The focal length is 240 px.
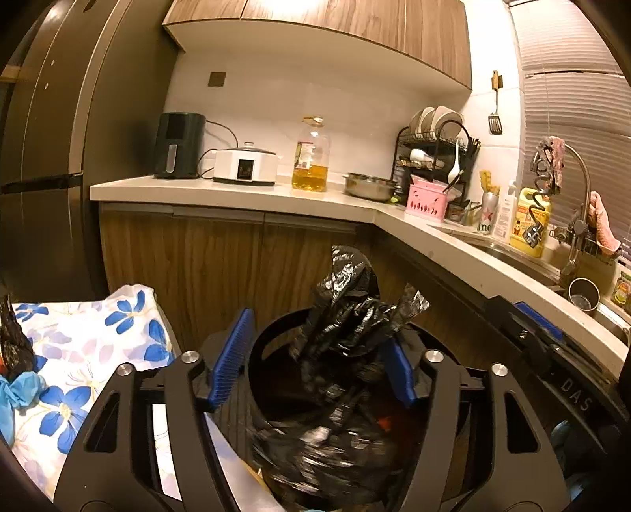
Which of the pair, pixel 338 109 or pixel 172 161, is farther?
pixel 338 109

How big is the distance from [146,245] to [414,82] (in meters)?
1.492

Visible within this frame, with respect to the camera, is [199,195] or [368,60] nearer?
[199,195]

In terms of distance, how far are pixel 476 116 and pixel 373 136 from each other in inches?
23.50

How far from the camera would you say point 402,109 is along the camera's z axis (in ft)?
3.830

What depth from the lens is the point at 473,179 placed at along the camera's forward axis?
930 millimetres

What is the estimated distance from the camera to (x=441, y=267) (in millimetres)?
450

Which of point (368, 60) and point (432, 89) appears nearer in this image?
point (368, 60)

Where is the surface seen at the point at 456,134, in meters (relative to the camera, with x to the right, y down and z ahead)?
(0.680, -0.551, 0.897)

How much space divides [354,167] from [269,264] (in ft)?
2.592

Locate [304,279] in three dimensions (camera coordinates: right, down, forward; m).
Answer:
(-0.027, 0.096, 0.788)

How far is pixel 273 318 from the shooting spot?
2.686 feet

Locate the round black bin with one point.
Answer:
(272, 342)

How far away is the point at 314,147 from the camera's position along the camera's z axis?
96.3cm

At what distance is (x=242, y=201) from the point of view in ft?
2.159

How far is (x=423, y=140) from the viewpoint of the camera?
3.321ft

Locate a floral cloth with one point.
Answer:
(86,346)

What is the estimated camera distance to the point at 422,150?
1065mm

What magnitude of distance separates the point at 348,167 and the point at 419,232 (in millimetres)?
847
